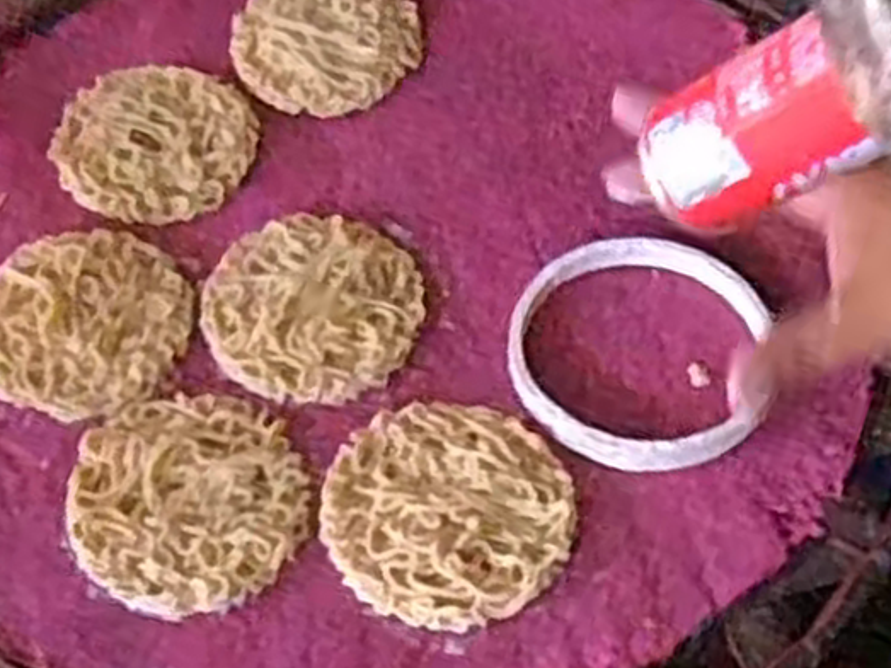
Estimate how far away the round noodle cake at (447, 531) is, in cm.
40.8
